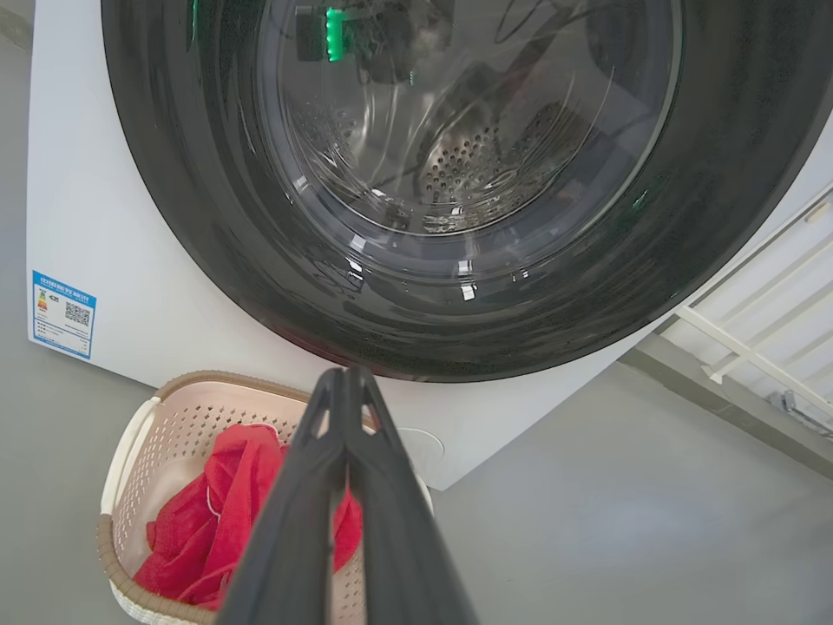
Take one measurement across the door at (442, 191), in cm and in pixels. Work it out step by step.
Physical size ≈ 45.6 cm
Opposite edges: (148, 191), (786, 191)
Size in the image = 786 − 148 = 638 px
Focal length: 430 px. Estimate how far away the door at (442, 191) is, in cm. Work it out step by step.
Depth = focal length × physical size ÷ size in the image = 430 × 45.6 ÷ 638 = 30.7 cm
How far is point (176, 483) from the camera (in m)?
0.45
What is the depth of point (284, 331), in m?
0.40
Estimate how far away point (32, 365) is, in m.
0.48
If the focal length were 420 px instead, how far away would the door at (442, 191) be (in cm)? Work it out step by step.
Depth = focal length × physical size ÷ size in the image = 420 × 45.6 ÷ 638 = 30.0 cm
